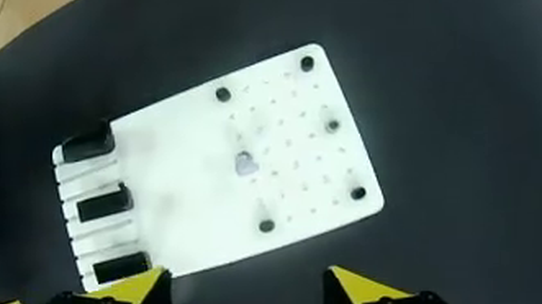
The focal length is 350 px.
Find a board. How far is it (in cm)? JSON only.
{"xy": [297, 195], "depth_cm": 28.7}
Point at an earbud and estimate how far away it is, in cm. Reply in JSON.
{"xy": [244, 162], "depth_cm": 26.8}
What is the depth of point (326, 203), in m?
0.283
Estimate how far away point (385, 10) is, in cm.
30.8
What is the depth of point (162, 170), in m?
0.306
